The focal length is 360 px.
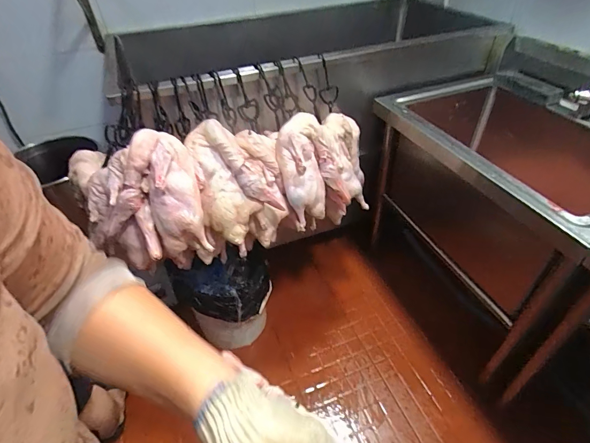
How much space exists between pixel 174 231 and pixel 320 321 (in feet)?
2.863

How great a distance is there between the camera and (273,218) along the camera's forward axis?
1008 millimetres

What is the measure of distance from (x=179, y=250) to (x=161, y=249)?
1.77 inches

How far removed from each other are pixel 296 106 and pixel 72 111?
0.942m

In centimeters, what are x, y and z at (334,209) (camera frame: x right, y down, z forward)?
(12.3, -3.6, 111.5)

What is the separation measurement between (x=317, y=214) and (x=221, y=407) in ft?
2.584

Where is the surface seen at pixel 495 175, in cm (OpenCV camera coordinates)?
(51.4, -11.7, 91.5)

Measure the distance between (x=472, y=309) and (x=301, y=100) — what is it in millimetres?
1096

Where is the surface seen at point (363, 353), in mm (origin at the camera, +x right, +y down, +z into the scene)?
(264, 511, 1380)

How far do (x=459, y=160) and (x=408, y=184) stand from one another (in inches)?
11.54

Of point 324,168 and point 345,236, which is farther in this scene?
point 345,236

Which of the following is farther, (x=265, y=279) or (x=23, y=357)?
(x=265, y=279)

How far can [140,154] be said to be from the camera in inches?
31.71

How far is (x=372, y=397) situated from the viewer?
4.105 ft

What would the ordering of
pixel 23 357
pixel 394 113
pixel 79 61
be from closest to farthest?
pixel 23 357 → pixel 394 113 → pixel 79 61

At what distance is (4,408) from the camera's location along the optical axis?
0.561 feet

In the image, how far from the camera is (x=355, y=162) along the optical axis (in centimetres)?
125.8

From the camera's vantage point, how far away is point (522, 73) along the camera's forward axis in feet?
4.491

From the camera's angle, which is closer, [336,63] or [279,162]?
[279,162]

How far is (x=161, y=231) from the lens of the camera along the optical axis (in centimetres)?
84.8

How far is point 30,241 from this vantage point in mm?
236

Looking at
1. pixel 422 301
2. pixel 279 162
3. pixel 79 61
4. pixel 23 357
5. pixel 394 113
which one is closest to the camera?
pixel 23 357

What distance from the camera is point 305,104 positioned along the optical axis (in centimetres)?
115.8
